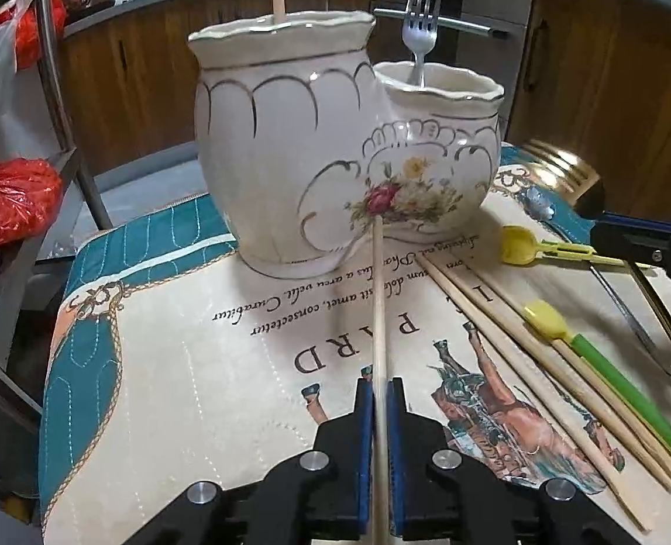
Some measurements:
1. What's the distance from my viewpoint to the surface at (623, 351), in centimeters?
15.2
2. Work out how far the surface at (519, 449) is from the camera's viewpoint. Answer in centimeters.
12.2
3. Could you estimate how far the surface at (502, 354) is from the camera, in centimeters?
15.8
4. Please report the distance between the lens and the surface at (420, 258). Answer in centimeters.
20.9
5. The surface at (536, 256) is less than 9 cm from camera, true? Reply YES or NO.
NO.
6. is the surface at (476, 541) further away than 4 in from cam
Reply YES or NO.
NO.
